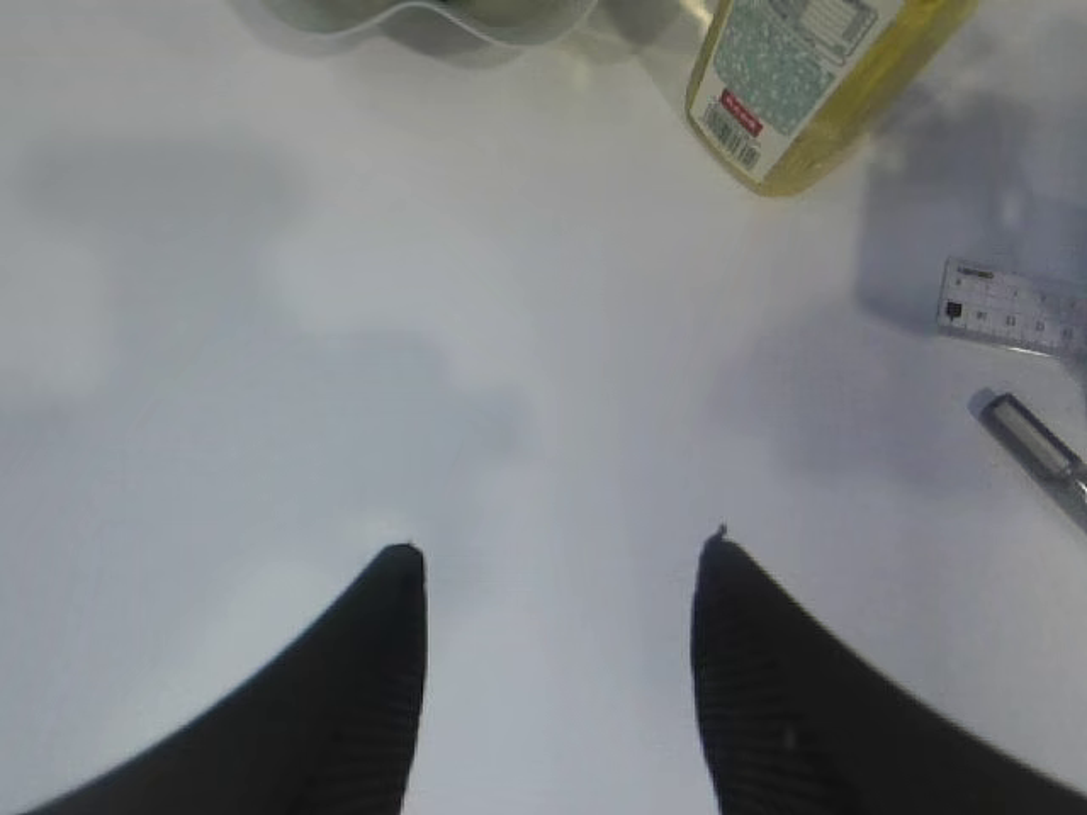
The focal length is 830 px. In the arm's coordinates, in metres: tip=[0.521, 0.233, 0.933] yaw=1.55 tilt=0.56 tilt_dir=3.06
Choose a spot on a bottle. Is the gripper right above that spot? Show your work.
Bottle: at (816, 77)
Spot straight below the gripper: (531, 564)
Offset right in the picture ≈ 0.075 m
Offset up in the picture ≈ 0.137 m
Picture right, in the arm's axes = (cos(yaw), sin(yaw)) = (cos(1.55), sin(1.55)) = (0.021, 1.000)
Picture up, in the arm's axes = (-sin(yaw), cos(yaw)) = (-1.000, 0.021)
Move = offset right × picture right + offset up × picture up = 0.075 × (0.021, 1.000) + 0.137 × (-1.000, 0.021) = (-0.135, 0.078) m
New position = tip + move = (0.521, 0.233) + (-0.135, 0.078) = (0.386, 0.311) m
Distance to move = √((-0.135)² + 0.078²) = 0.156 m
Lined up (within 0.02 m)? 0.156 ≥ 0.02, so no
